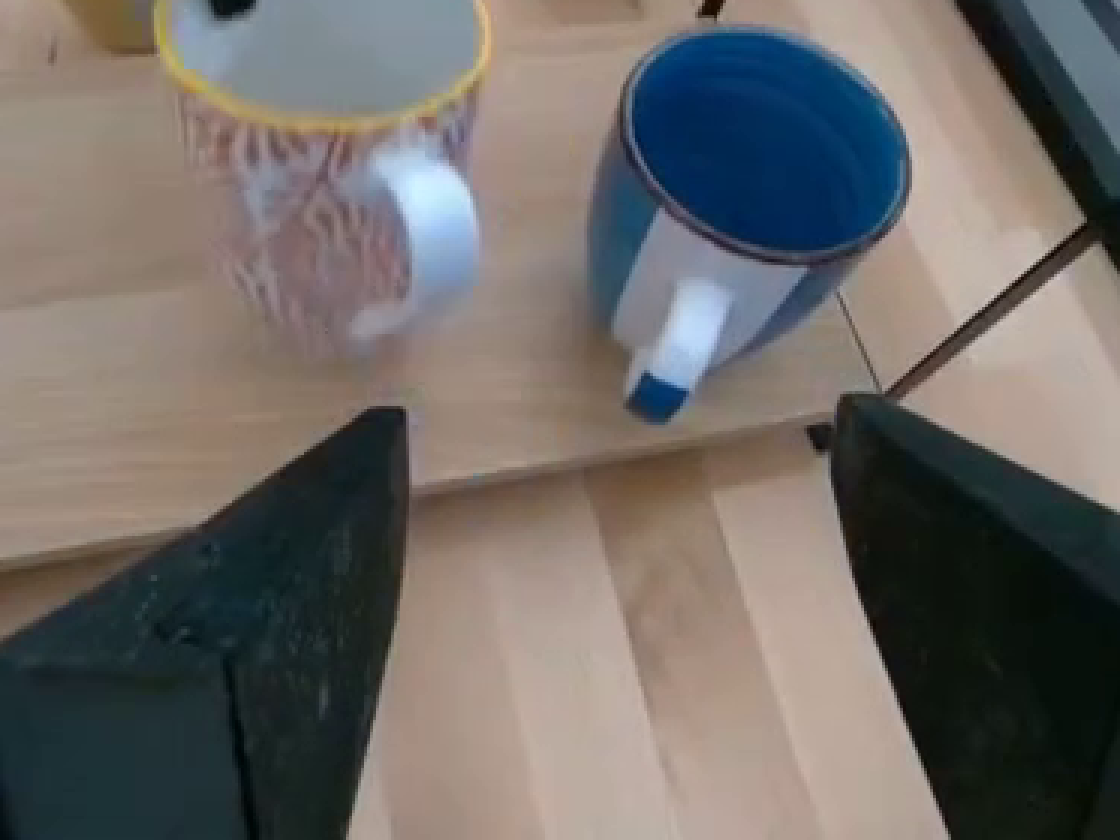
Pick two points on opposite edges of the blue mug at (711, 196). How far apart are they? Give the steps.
Actual span ~ 10.9 cm
Opposite edges: (590, 290), (865, 79)
Span in pixels = sqrt((865 - 590)**2 + (290 - 79)**2) = 347 px
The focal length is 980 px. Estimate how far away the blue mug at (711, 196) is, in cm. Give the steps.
Distance from the camera = focal length * actual span / span in pixels = 980 * 10.9 / 347 = 30.8 cm
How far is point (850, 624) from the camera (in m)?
0.359
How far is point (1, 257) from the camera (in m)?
0.333
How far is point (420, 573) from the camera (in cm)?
34.7
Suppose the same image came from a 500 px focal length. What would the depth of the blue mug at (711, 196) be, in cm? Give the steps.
Distance from the camera = focal length * actual span / span in pixels = 500 * 10.9 / 347 = 15.7 cm
